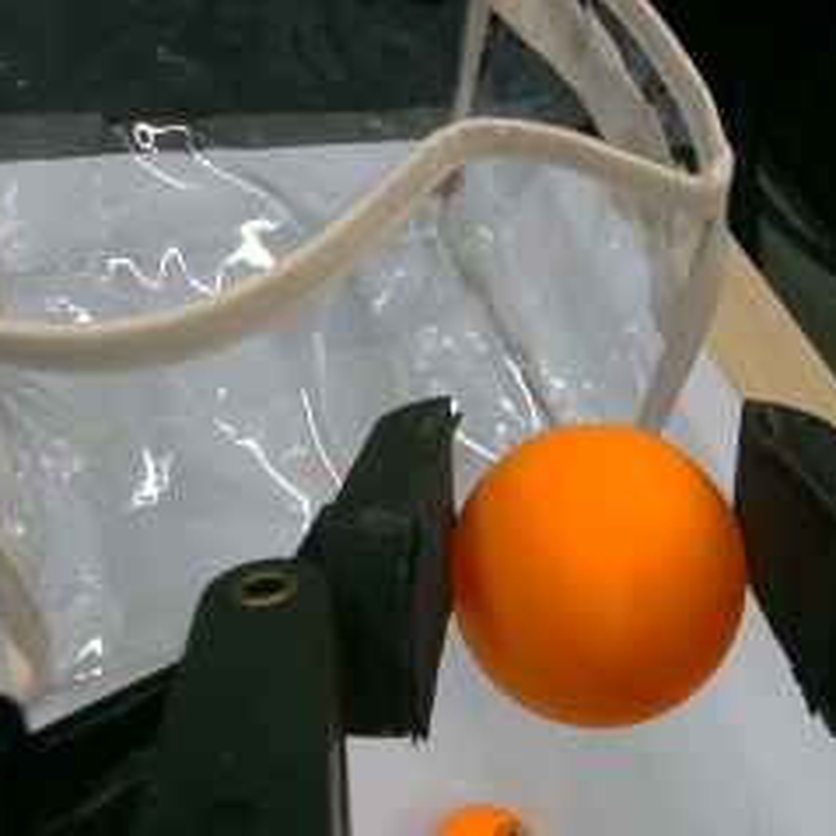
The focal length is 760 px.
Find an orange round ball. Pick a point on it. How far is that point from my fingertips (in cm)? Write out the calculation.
Where the fingertips would meet: at (593, 459), depth ≈ 11.2 cm
Orange round ball: at (599, 575), depth ≈ 8.4 cm
Ahead = object depth − fingertip depth = 8.4 − 11.2 = -2.8 cm
Right of the fingertips ≈ -0.2 cm
Down from the fingertips ≈ 1.1 cm
Straight-line distance = √(ahead² + right² + down²) = √((-2.8)² + (-0.2)² + 1.1²) = 3.0 cm
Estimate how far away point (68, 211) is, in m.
0.376
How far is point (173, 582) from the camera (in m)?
0.294
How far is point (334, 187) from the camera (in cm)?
43.6
